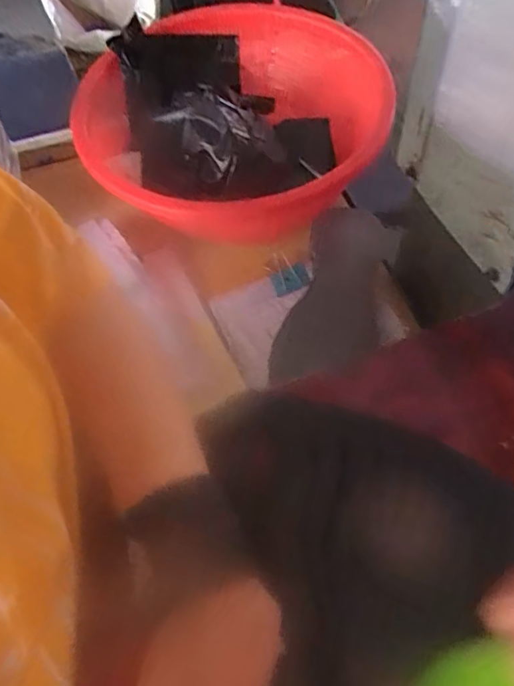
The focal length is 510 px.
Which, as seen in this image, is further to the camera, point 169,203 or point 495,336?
point 169,203

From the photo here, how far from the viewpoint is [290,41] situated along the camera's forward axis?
77.0 centimetres

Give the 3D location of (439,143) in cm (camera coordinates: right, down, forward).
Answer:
(15.5, -16.8, 43.3)

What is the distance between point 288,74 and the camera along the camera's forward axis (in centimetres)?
79.8

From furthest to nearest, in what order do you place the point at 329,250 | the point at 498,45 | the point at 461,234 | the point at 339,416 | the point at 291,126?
the point at 291,126 → the point at 329,250 → the point at 461,234 → the point at 339,416 → the point at 498,45

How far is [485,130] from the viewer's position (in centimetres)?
29.0

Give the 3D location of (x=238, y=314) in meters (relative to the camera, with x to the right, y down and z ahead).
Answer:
(-0.022, -0.035, 0.633)

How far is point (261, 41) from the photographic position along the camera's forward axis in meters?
0.783

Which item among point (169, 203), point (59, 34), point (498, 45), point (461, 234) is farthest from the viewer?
point (59, 34)

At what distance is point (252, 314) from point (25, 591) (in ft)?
1.492

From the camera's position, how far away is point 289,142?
738 mm

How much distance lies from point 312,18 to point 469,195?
0.465 metres

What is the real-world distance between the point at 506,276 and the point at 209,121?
17.13 inches

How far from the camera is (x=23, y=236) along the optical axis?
26.9 cm

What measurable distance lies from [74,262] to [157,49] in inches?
23.97

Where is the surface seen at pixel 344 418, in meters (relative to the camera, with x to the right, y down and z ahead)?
(0.057, 0.049, 0.326)

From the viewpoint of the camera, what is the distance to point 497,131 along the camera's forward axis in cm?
28.6

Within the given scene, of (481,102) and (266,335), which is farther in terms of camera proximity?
(266,335)

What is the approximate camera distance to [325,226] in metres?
0.630

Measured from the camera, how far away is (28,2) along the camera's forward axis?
7.646 ft

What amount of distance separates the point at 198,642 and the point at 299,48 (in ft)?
2.581

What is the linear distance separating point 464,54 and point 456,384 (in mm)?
196

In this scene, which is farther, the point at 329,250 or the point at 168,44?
the point at 168,44
